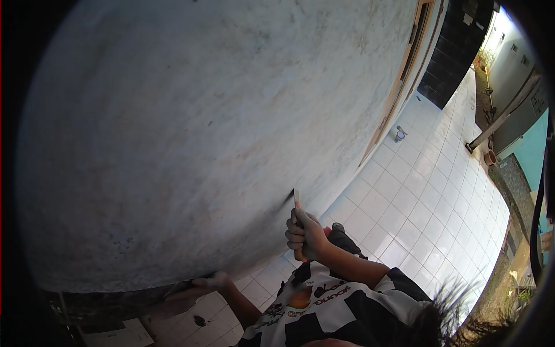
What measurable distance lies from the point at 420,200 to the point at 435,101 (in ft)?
6.377

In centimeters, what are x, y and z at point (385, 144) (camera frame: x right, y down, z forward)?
(128.9, -42.9, 204.4)

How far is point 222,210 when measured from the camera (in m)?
0.221

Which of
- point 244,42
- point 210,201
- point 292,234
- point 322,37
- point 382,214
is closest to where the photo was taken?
point 244,42

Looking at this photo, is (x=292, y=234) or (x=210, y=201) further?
(x=292, y=234)

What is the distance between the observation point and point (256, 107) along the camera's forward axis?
143mm

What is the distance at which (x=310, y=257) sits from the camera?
0.384 m

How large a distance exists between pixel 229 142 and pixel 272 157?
85 mm

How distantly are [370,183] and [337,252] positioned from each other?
71.88 inches

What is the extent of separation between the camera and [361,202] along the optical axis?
194.6 centimetres

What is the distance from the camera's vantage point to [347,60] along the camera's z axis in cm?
19.3

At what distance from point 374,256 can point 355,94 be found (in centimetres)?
197.8

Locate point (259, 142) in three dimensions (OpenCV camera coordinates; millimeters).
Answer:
(-29, -37, 185)

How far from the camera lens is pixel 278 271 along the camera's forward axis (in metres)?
1.916

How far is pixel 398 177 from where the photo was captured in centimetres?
191.8

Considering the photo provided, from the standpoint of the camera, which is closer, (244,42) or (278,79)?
(244,42)

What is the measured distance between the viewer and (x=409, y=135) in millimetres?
2081

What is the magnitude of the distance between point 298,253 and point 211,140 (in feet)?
1.104

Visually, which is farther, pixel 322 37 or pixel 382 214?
pixel 382 214

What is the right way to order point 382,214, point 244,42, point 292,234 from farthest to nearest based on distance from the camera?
point 382,214
point 292,234
point 244,42

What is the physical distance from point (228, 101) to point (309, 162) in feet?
0.894

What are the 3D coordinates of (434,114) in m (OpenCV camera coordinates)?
(2.473, -1.064, 2.080)

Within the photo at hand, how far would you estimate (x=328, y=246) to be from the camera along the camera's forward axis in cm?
37.0
